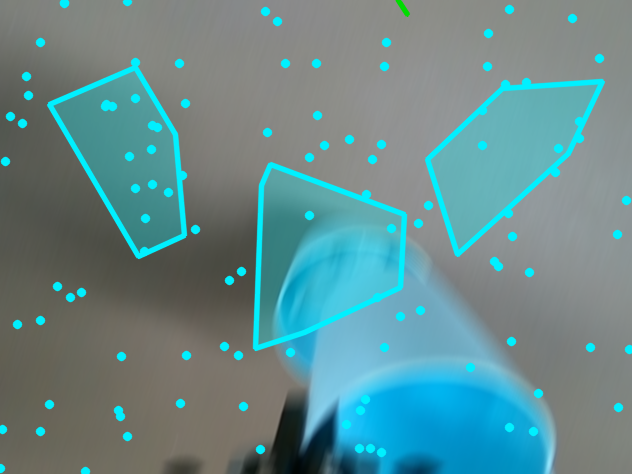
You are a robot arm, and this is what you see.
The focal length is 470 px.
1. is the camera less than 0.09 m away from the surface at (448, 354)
No.
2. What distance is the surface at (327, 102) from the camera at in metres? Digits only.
0.275
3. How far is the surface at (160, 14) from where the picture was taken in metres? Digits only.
0.262
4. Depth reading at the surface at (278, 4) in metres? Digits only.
0.263
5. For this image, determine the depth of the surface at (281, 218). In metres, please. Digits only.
0.289
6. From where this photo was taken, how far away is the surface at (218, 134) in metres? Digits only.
0.277
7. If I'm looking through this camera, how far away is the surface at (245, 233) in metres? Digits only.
0.290
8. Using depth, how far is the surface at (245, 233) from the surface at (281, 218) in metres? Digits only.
0.024
